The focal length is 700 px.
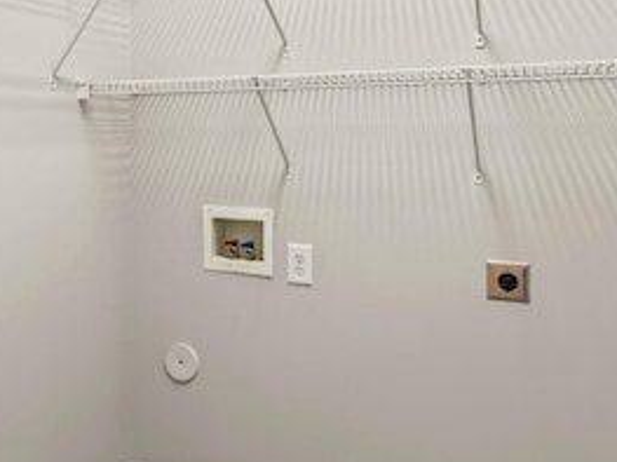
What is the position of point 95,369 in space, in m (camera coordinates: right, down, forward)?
(-0.64, 0.40, 2.09)

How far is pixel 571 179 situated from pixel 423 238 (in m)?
0.38

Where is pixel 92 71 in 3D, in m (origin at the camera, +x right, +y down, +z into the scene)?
(-0.64, -0.47, 1.96)

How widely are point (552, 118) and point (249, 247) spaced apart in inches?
34.8

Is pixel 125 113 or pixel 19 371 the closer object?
pixel 19 371

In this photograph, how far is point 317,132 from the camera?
197cm

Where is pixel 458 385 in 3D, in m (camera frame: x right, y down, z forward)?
(0.37, 0.38, 1.95)

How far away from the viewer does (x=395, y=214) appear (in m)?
1.94

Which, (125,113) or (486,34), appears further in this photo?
(125,113)

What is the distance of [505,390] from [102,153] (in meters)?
1.27

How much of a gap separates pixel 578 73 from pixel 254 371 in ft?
3.89

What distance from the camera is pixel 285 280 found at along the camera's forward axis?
2.06m

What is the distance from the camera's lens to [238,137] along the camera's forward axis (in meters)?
2.04

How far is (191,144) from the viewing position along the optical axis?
6.87 ft

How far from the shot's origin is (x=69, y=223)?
6.33 feet

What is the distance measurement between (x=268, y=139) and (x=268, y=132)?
0.07 ft

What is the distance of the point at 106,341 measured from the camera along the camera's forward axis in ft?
7.04

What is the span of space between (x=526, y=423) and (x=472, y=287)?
1.14ft

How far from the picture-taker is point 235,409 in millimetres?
2160

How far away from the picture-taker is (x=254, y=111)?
2.01 metres
